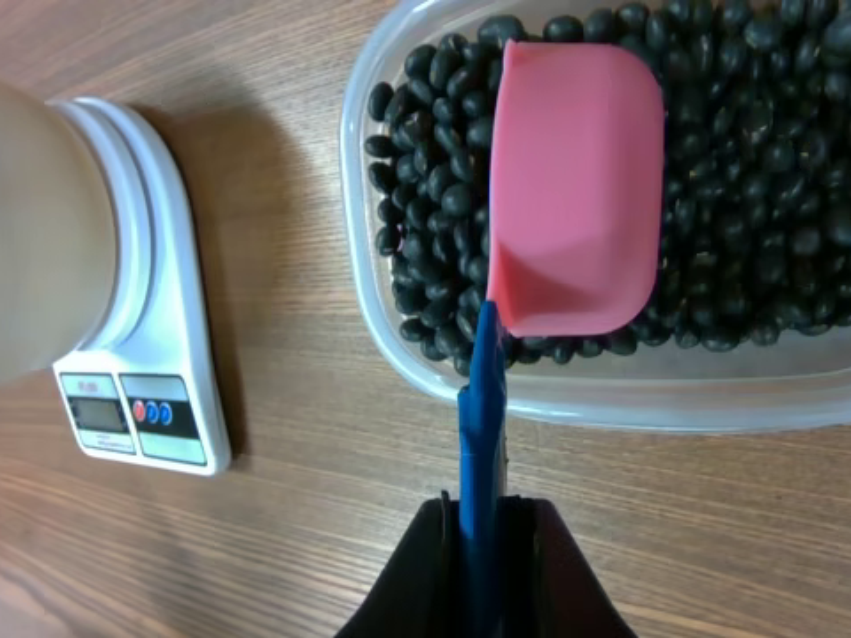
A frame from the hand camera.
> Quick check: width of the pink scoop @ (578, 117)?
0.038 metres.
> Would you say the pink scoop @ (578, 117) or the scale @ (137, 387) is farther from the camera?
The scale.
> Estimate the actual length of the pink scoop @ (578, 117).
0.065 metres.
